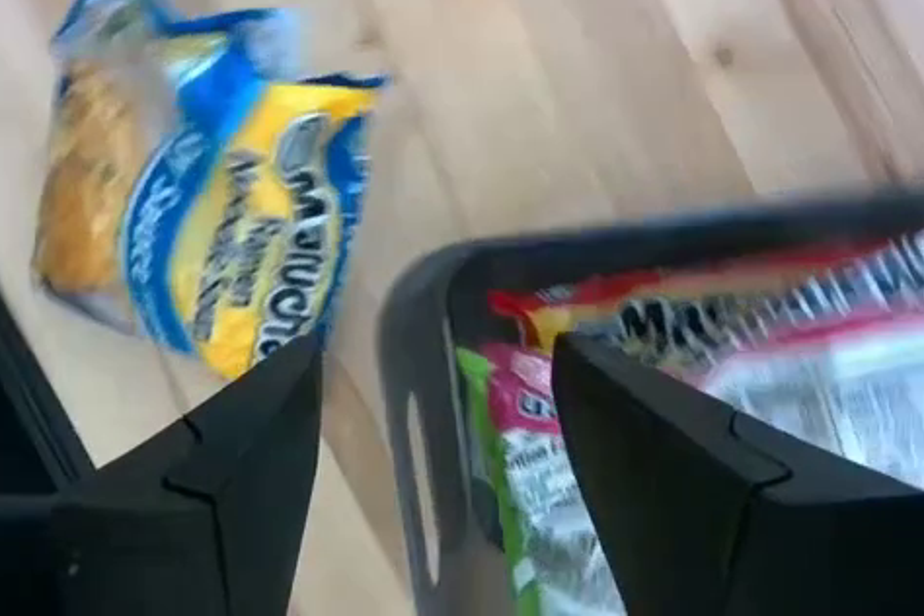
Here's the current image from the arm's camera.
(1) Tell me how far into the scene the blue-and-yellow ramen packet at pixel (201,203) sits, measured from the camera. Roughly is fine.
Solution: 18 cm
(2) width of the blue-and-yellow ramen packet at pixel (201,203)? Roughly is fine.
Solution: 10 cm
